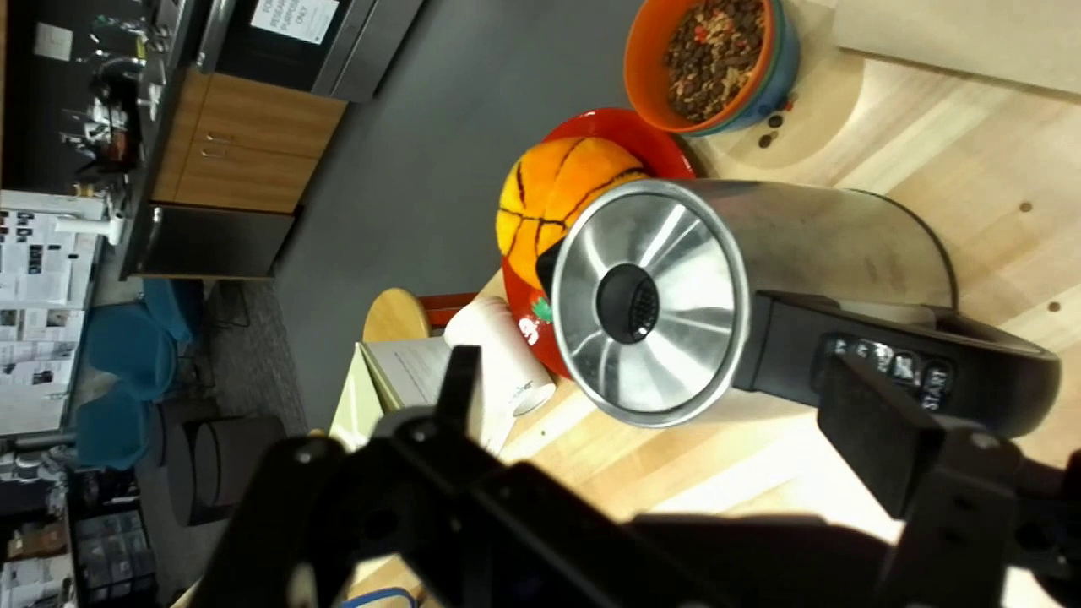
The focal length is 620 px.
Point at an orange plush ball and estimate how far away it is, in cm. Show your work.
Location: (568, 170)
Opposite edges: (502, 252), (608, 141)
Span in the image = √((608 - 502)² + (252 - 141)²) = 153 px
Physical span ≈ 13.3 cm
Distance = focal length × physical span / span in the image = 620 × 13.3 / 153 = 53.9 cm
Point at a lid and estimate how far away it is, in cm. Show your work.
Location: (651, 309)
Opposite edges: (635, 182), (666, 425)
Span in the image = √((666 - 635)² + (425 - 182)²) = 245 px
Physical span ≈ 11.7 cm
Distance = focal length × physical span / span in the image = 620 × 11.7 / 245 = 29.6 cm
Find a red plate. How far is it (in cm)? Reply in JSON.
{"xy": [613, 123], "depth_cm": 56.4}
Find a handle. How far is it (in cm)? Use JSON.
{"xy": [977, 374], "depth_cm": 22.5}
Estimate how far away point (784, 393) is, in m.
0.24
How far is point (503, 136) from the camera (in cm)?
243.0
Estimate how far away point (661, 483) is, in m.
0.56
